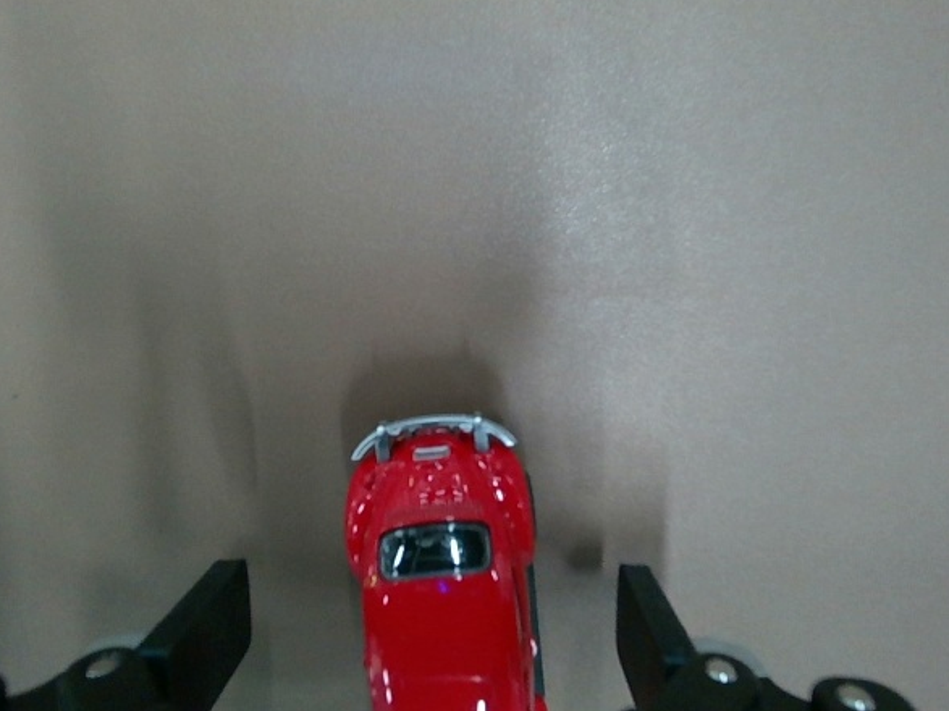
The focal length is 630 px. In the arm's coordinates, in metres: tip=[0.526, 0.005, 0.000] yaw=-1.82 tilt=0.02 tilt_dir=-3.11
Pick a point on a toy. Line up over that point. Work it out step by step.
Toy: pixel (445, 595)
Spot straight below the gripper: (439, 580)
Error right in the picture ≈ 0.003 m
Error up in the picture ≈ 0.015 m (as if seen from straight overhead; perspective puts the point's pixel below the landing spot)
Picture right, in the arm's axes = (cos(yaw), sin(yaw)) = (cos(-1.82), sin(-1.82)) = (-0.247, -0.969)
Picture up, in the arm's axes = (-sin(yaw), cos(yaw)) = (0.969, -0.247)
Move = error right × picture right + error up × picture up = 0.003 × (-0.247, -0.969) + 0.015 × (0.969, -0.247) = (0.014, -0.007) m
Target = tip + move = (0.526, 0.005) + (0.014, -0.007) = (0.540, -0.002) m
Distance to move = √(0.014² + (-0.007)²) = 0.016 m
Already lined up (within 0.02 m)? 0.016 < 0.02, so yes
